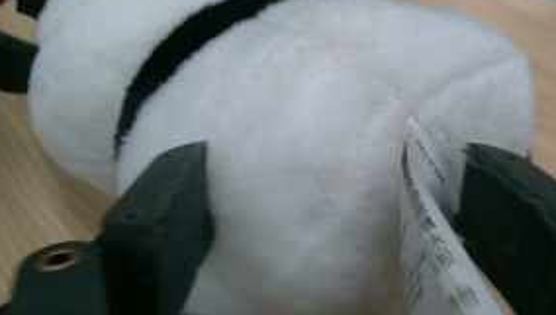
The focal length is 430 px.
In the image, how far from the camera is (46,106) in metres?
0.17

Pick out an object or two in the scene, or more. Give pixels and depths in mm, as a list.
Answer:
- white printed label [445, 284]: 51 mm

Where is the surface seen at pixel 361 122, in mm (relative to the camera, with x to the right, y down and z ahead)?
(19, -8, 97)

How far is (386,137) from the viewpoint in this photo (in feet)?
0.32

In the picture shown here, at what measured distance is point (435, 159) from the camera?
89 millimetres

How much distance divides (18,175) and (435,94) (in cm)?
25.4

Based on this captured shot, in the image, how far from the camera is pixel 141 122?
0.414ft

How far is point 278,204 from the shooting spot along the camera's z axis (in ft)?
0.32

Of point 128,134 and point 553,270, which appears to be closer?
point 553,270

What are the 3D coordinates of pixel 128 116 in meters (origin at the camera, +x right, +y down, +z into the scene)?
(-0.046, -0.013, 0.132)

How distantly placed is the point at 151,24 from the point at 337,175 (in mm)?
99

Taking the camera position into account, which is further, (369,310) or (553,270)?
(369,310)

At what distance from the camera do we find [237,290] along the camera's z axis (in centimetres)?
10.7

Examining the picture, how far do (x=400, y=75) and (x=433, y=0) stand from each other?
0.904 feet

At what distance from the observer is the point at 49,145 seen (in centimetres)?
18.5

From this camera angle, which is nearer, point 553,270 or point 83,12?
point 553,270

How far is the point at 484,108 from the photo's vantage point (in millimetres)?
106
